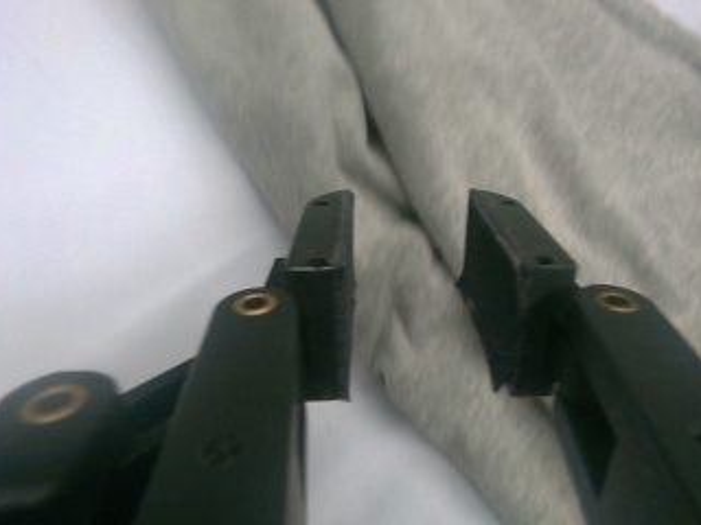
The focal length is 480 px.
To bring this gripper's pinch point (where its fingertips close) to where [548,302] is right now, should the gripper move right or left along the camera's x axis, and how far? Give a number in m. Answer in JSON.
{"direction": "right", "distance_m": 0.022}

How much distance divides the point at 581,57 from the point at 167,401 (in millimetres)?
226

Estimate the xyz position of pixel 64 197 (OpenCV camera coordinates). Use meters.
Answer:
(-0.085, -0.019, 0.147)

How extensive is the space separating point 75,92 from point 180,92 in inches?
1.26

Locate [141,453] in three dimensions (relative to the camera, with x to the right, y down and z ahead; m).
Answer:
(-0.027, 0.025, 0.064)

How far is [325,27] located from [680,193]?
0.163 m

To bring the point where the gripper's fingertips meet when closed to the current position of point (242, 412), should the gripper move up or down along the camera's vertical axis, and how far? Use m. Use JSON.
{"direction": "down", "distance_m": 0.023}

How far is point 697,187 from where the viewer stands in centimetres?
19.7

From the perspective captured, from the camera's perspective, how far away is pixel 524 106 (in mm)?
194

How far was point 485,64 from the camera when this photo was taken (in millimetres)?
197

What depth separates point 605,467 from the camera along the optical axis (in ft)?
0.219

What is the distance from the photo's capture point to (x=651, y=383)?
59 millimetres

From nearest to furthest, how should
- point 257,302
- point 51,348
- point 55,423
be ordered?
point 55,423
point 257,302
point 51,348

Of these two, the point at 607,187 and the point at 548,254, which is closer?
the point at 548,254

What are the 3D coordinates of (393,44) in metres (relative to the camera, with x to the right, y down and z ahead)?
(0.016, -0.082, 0.179)

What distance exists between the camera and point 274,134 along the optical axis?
16.0 centimetres

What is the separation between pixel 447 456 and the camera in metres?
0.138

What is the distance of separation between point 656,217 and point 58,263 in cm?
21.3

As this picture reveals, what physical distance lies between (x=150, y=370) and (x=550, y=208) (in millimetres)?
147

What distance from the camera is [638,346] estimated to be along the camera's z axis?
65 mm

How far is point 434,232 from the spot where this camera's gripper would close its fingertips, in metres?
0.056

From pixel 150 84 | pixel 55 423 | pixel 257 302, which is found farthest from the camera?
pixel 150 84

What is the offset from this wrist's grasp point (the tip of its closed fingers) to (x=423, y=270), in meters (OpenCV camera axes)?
(0.011, 0.007, 0.047)

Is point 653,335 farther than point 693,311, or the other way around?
point 693,311

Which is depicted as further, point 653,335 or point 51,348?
point 51,348

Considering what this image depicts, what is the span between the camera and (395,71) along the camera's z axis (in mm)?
174

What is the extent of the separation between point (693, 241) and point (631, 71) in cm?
8.7
